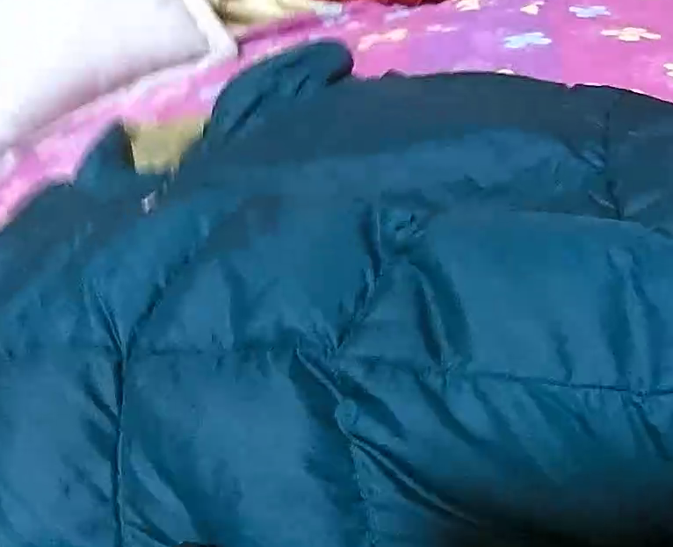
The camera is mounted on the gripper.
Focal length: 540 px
Which is at less depth: pixel [270, 187] or the jacket located at [481, 335]?
=> the jacket located at [481, 335]
Can you tell how much farther the camera is from pixel [346, 18] than from pixel [378, 487]?
=> approximately 21 inches
I want to know how far pixel [314, 349] is from the camera.
=> approximately 5 inches
Give me the depth of pixel [441, 318].
=> approximately 5 inches
